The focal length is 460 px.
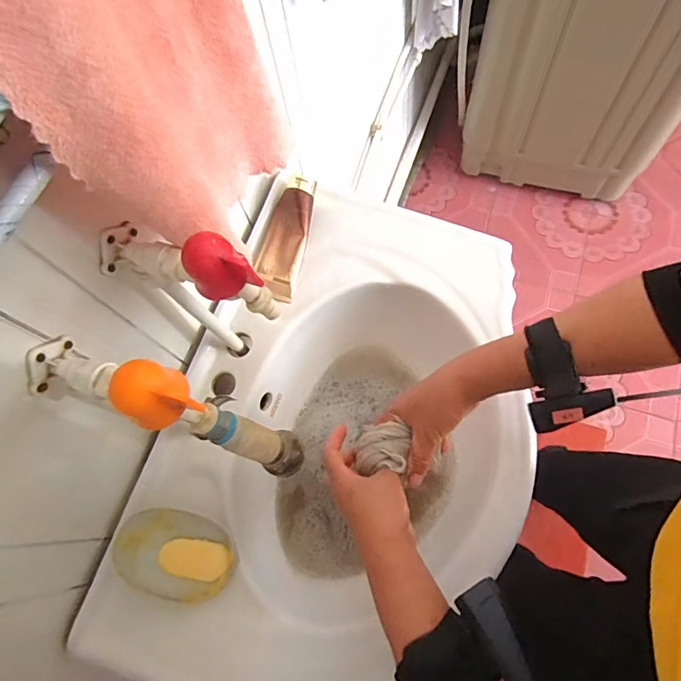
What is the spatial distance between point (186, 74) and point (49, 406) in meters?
0.271

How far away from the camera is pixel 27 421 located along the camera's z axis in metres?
0.348

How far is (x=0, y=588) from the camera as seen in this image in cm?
36.7

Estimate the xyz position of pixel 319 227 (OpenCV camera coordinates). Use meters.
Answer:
(-0.028, -0.149, 0.602)

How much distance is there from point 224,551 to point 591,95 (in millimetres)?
1381

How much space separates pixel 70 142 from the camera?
241mm

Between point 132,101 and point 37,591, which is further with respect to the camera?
point 37,591

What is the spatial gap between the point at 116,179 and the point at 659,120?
4.751 feet

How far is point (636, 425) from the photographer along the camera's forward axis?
4.084ft

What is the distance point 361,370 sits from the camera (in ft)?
2.112

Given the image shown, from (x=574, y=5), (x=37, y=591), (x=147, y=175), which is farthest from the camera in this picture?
(x=574, y=5)

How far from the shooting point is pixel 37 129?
22.4cm

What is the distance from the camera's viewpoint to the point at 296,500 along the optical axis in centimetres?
56.7

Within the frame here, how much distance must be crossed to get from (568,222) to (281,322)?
4.173 feet

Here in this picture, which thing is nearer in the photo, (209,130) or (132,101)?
(132,101)

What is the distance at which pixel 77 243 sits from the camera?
343 mm

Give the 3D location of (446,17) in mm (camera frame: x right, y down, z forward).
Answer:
(240, -733, 1036)

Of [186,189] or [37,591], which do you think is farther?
[37,591]

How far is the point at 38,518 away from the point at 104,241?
0.792 feet

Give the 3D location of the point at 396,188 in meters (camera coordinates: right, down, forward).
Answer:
(0.193, -0.524, 1.571)

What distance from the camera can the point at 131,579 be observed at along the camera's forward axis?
0.435 m

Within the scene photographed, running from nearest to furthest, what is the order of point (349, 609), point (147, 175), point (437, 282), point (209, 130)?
point (147, 175) → point (209, 130) → point (349, 609) → point (437, 282)

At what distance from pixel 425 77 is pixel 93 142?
4.152ft
